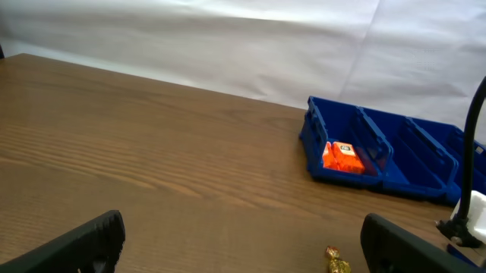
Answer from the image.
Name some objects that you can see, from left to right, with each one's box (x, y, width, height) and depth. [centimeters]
- blue plastic bin: [300, 96, 159, 104], 47.0 cm
- orange packet: [322, 142, 15, 28], 39.3 cm
- orange packet: [332, 142, 33, 32], 39.0 cm
- blue plastic bin: [413, 118, 73, 86], 46.3 cm

